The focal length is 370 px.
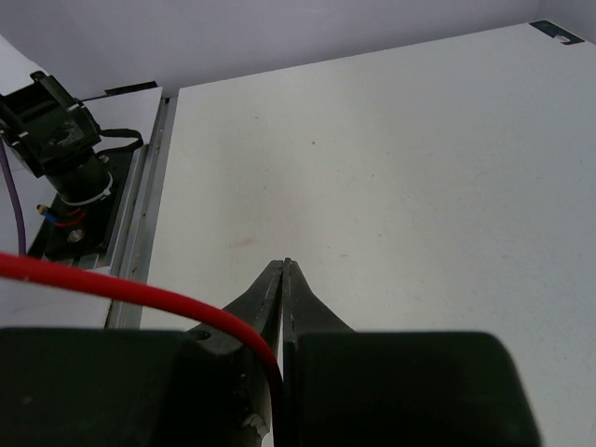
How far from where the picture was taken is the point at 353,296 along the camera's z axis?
334mm

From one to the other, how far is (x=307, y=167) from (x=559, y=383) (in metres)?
0.334

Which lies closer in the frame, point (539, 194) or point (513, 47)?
point (539, 194)

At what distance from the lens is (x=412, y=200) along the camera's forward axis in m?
0.407

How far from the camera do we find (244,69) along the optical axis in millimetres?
696

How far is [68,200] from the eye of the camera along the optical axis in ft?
1.462

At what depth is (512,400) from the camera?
0.030 meters

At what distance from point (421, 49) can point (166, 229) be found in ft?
1.807

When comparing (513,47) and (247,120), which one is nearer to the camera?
(247,120)

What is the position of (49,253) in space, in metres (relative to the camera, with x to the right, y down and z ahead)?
(-0.286, 0.028, 0.416)

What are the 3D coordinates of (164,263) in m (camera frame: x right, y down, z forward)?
(-0.143, 0.036, 0.389)

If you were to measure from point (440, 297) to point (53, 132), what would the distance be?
41.7cm

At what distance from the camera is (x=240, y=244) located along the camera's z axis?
1.293 feet

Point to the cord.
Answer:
[112,284]

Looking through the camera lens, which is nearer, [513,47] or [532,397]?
[532,397]

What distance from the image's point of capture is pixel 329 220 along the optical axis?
1.321ft

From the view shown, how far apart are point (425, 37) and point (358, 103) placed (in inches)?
10.81

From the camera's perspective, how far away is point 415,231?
0.376 metres
